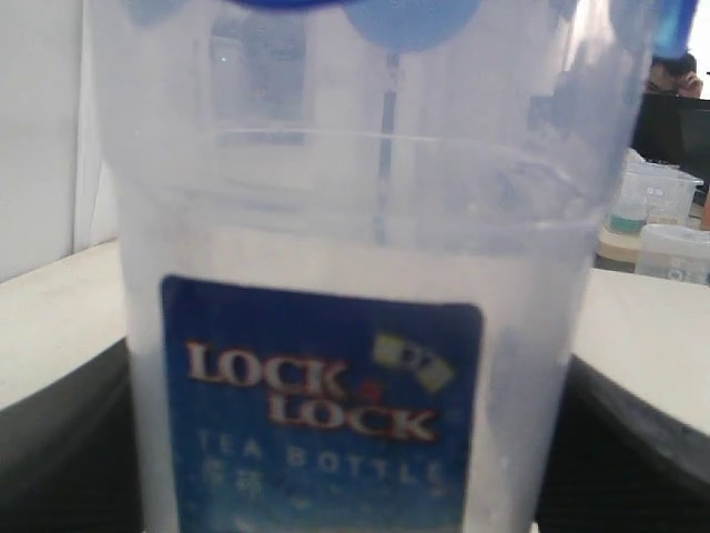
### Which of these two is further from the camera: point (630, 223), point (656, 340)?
point (630, 223)

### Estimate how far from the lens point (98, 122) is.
roughly 0.594 m

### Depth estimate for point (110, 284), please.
roughly 0.529 m

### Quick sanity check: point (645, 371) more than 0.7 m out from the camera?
nope

